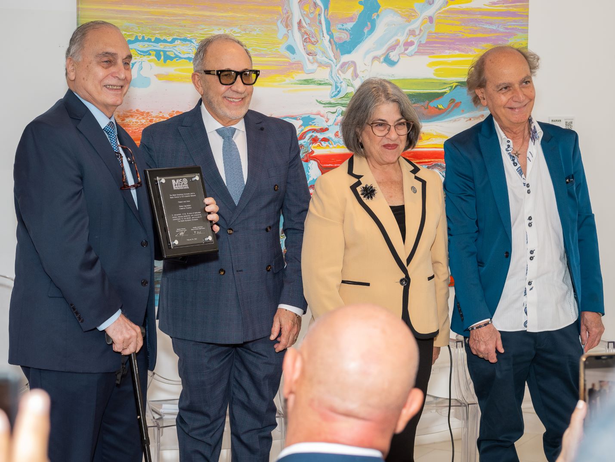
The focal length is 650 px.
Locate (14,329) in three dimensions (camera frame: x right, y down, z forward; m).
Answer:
(-1.01, 0.34, 2.26)

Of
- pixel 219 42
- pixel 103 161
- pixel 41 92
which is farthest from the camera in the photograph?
pixel 41 92

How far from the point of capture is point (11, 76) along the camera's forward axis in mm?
3377

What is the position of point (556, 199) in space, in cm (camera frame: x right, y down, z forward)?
(105, -13, 276)

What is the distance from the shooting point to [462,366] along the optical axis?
3563 millimetres

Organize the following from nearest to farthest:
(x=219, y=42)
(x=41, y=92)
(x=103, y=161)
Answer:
(x=103, y=161), (x=219, y=42), (x=41, y=92)

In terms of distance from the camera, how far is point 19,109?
341 centimetres

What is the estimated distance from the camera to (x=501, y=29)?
4231 mm

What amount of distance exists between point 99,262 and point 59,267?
0.45 ft

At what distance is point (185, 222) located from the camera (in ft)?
8.21

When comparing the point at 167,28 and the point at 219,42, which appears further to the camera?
the point at 167,28

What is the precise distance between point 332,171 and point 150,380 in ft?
4.97

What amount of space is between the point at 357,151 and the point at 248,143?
0.47 metres

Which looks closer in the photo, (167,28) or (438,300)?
(438,300)

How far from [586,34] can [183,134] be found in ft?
9.94

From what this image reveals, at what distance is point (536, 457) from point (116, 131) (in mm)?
3063

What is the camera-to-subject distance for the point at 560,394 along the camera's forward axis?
279 centimetres

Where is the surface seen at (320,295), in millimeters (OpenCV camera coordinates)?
(50, 253, 2553)

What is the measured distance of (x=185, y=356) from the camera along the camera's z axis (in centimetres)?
275

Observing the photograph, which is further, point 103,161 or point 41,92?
point 41,92

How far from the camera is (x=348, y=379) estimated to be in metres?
1.13

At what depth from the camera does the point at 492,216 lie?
275 centimetres

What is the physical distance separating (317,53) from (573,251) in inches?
75.8
